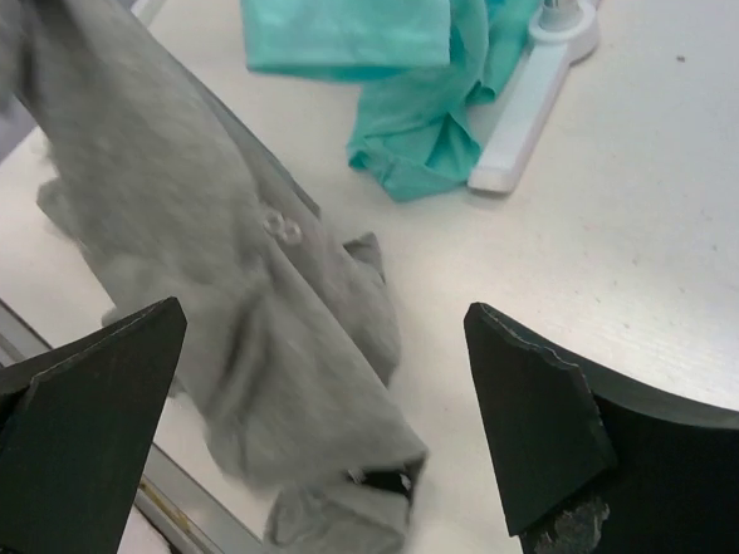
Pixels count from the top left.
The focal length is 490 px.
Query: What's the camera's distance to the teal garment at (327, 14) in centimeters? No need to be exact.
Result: 21 centimetres
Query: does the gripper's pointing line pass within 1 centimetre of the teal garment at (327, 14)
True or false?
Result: false
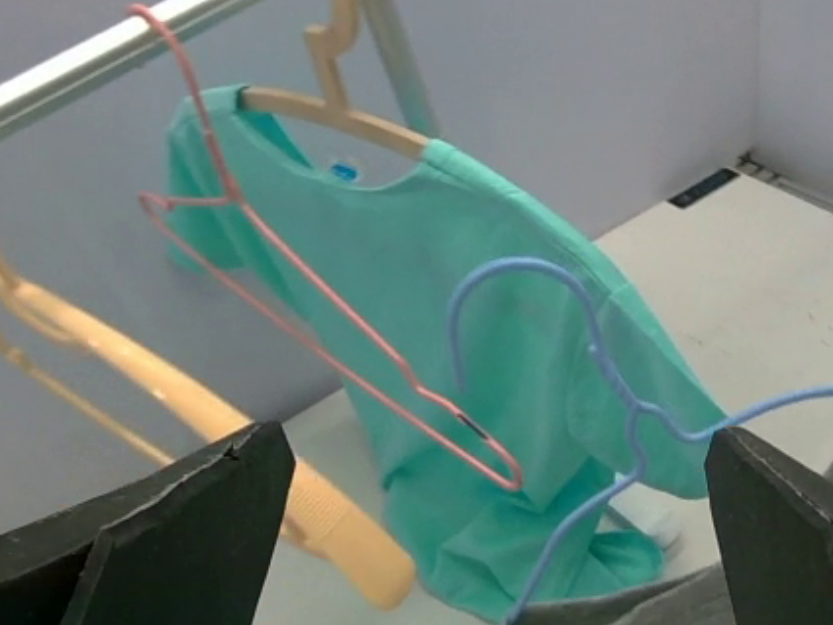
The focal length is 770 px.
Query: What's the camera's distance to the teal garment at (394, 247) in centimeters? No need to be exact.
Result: 51 centimetres
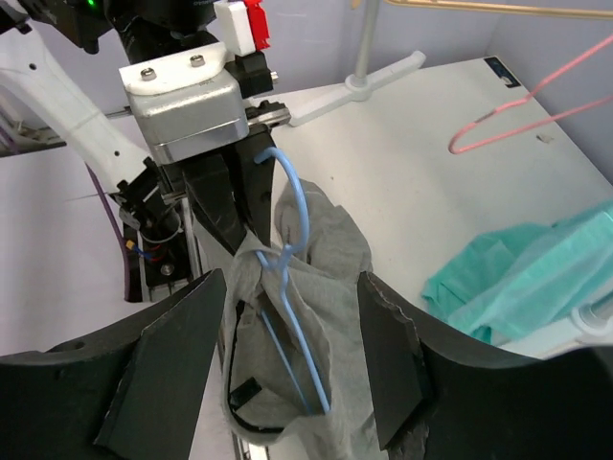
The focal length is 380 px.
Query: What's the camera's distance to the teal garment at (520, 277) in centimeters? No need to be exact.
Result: 28 centimetres
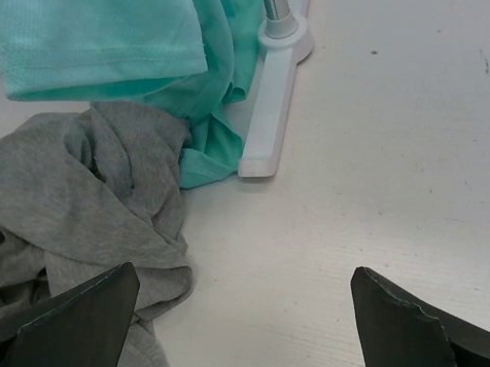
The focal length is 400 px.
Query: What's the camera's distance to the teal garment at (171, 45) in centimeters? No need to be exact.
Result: 22 centimetres
